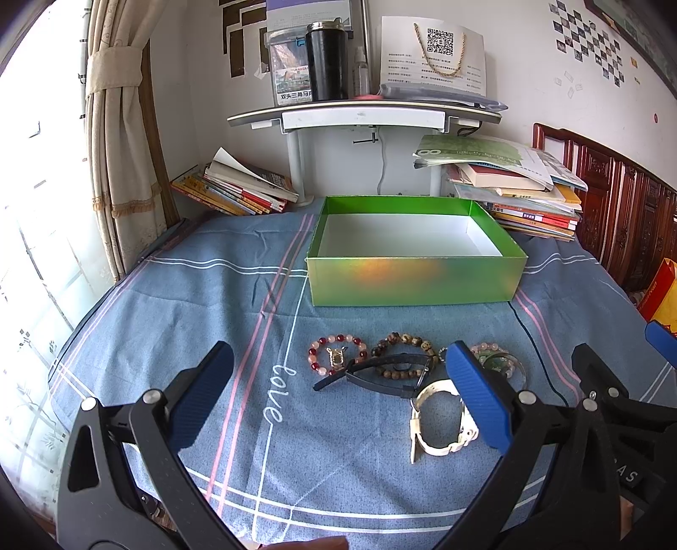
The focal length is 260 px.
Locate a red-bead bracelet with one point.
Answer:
[337,354]

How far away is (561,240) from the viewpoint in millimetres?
418

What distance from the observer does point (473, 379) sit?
0.08 m

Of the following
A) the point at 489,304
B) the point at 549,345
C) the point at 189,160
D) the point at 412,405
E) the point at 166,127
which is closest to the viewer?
the point at 412,405

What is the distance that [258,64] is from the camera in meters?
0.49

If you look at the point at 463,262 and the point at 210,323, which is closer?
the point at 463,262

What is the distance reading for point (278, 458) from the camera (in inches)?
6.70

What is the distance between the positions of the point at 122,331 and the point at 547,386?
560 mm

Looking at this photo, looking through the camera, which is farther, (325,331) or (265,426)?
(325,331)

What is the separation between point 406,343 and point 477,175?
0.32m

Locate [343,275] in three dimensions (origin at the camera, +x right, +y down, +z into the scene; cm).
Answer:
(0.6, 0.8, 29.3)

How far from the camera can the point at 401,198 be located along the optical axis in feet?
1.42

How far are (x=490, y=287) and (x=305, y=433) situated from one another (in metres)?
0.27

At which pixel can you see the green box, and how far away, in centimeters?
[415,279], 28.9 centimeters

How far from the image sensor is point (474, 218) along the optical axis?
0.42 m

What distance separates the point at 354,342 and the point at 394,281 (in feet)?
0.27

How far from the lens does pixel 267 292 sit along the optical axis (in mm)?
353

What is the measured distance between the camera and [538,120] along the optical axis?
48.9cm

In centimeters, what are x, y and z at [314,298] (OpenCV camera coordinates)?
(-2.9, 3.6, 31.6)
